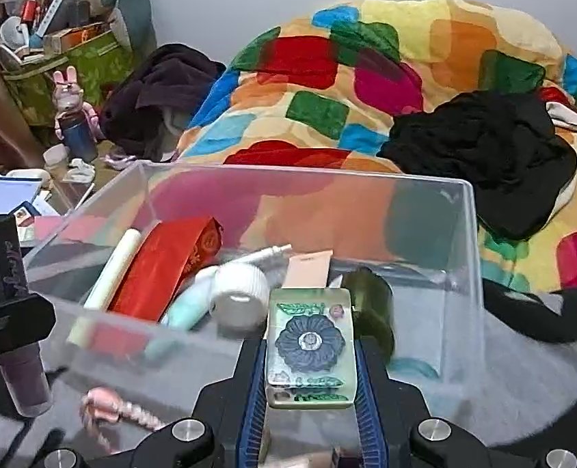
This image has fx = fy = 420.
The colourful blanket at (x=450, y=67) has a depth from the camera of 739mm.
As the crow flies, the colourful blanket at (x=450, y=67) to the dark flower design at (x=311, y=347) is 781mm.
The estimated depth of the dark flower design at (x=311, y=347) from the camera is 117mm.
The depth of point (x=81, y=138) is 1072mm.
Relative to the camera, point (x=33, y=93) sits at a depth of 1586mm.
The camera depth at point (x=130, y=259) is 300mm.
Going straight from point (x=33, y=93) to point (x=81, y=138) covers 851mm.
distance from point (x=412, y=183) to point (x=155, y=246) is roughly 190mm
